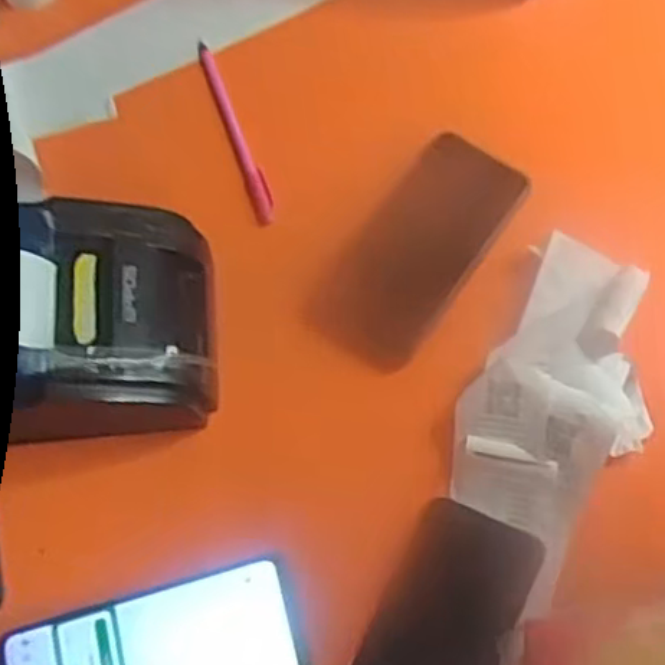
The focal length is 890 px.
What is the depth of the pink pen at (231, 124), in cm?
62.2
